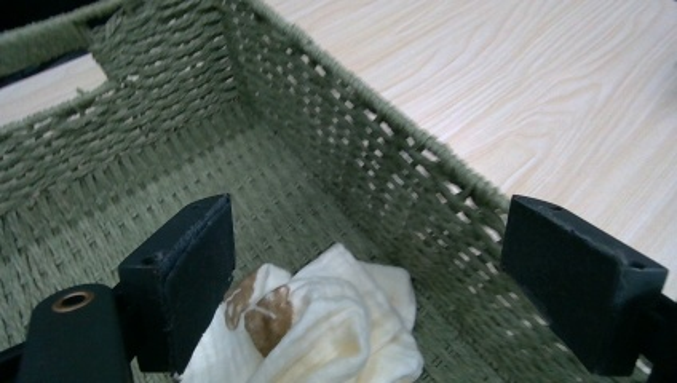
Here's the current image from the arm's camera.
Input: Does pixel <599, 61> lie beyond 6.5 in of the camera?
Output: Yep.
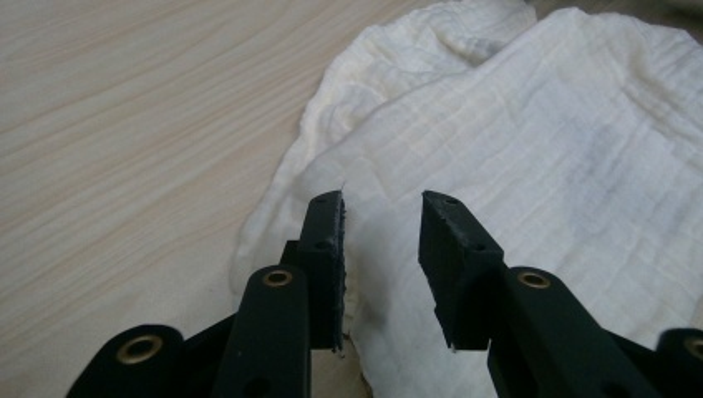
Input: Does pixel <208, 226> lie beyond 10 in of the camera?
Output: Nope.
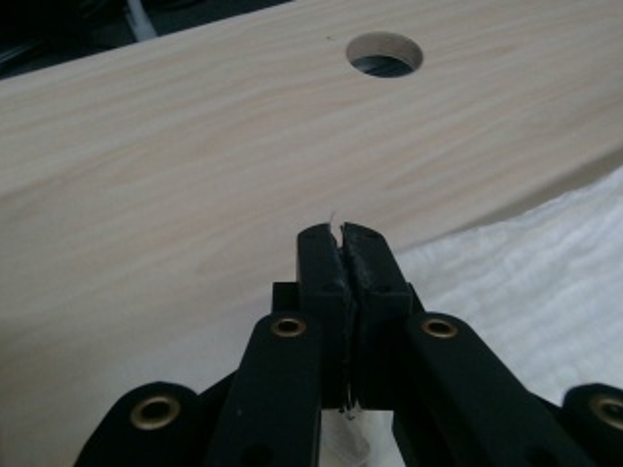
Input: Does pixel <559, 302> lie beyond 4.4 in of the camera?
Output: Yep.
